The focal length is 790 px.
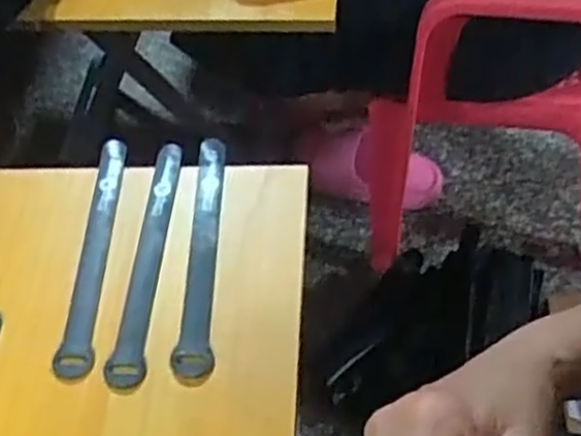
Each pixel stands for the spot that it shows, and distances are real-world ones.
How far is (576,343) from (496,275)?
0.69 metres

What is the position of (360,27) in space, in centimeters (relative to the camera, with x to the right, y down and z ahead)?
(8.1, -21.9, 90.7)

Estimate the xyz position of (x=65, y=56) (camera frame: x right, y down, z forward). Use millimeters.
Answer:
(-392, -281, 1380)

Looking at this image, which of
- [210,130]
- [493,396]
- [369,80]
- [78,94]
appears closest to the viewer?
[493,396]

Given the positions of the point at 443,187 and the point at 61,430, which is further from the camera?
the point at 443,187

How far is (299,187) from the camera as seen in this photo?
0.61 meters

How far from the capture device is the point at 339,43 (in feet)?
3.05

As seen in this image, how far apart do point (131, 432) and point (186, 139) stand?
0.84m

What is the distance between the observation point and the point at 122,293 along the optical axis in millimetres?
540

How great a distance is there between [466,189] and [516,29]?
0.48 meters

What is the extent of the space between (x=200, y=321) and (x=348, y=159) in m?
0.77

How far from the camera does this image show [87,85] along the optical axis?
1.41 m

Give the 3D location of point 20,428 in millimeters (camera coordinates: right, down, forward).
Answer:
(-164, 127, 480)

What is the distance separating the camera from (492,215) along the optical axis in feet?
4.21

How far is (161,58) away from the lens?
4.427 ft

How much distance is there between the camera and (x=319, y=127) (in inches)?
49.87

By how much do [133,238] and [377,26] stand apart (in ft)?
1.56

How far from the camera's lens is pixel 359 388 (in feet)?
3.37

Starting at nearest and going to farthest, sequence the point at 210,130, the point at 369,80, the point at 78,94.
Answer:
the point at 369,80
the point at 210,130
the point at 78,94

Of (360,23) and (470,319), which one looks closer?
(360,23)

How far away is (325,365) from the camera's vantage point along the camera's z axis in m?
1.00

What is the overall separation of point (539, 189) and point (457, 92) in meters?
0.47

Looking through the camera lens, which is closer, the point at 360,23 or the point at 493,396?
the point at 493,396
